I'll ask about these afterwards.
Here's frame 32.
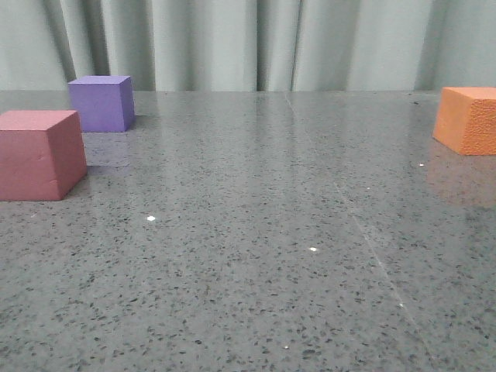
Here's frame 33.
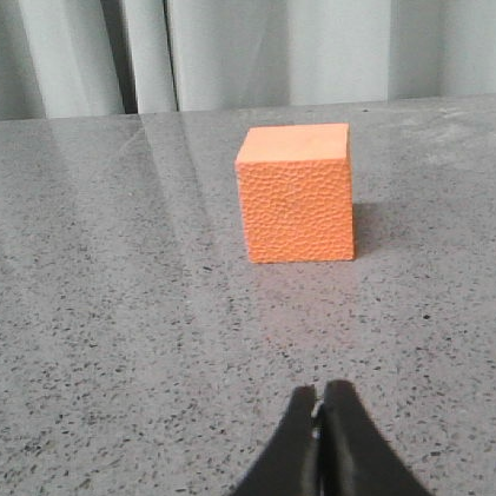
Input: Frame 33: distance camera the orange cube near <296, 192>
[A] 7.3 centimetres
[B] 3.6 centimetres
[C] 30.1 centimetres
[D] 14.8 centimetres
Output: [C]
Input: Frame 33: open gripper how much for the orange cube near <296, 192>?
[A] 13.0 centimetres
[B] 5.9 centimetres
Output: [B]
